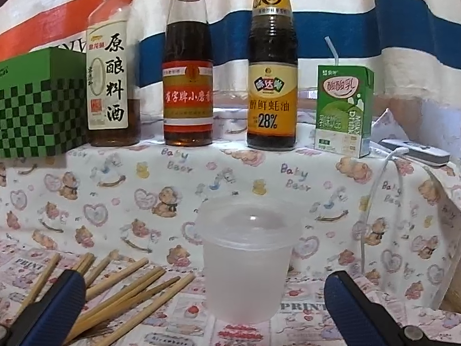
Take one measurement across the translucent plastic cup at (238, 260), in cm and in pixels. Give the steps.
Actual span ≈ 7.7 cm
Opposite edges: (203, 265), (291, 253)
Apparent span = sqrt((291 - 203)^2 + (265 - 253)^2) = 89 px
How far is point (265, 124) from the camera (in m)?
0.301
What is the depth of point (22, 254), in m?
0.342
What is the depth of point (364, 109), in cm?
27.1
